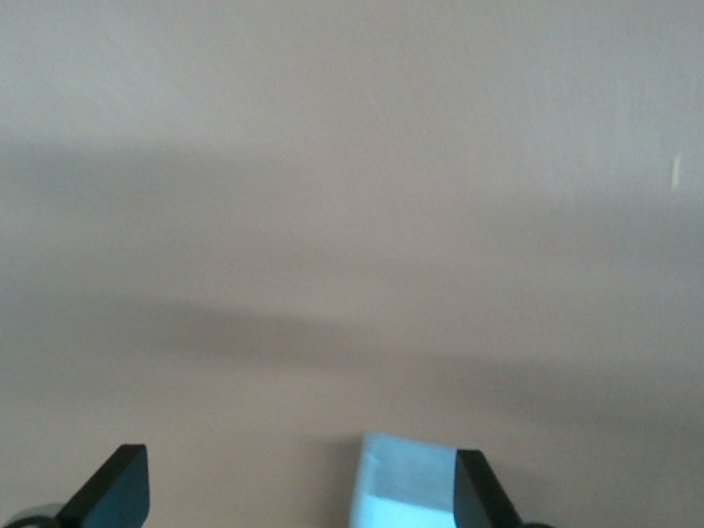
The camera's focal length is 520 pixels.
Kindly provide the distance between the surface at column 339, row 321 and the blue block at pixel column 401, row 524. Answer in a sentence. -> They're about 0.12m apart.
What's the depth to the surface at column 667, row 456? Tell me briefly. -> Close to 0.28m.
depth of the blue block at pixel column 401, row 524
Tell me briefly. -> Maybe 0.29m.
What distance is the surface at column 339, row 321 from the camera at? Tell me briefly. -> 0.27m.
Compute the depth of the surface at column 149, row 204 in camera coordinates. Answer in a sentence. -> The depth is 0.27m.
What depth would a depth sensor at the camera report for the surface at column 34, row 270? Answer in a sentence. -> The camera is 0.28m from the surface at column 34, row 270.
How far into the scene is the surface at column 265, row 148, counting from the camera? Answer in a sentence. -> It's 0.26m away.
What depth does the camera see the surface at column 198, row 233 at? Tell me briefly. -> About 0.27m.
